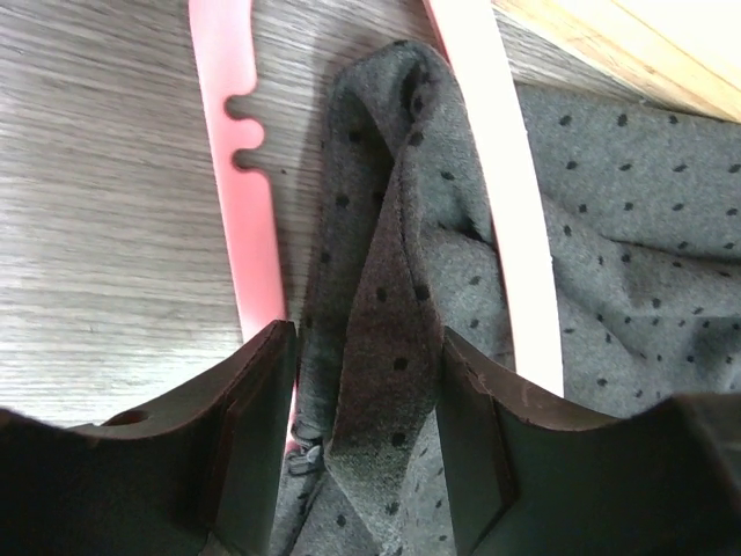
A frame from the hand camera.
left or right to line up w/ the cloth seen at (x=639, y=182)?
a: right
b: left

a

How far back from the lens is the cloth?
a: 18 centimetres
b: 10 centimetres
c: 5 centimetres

a

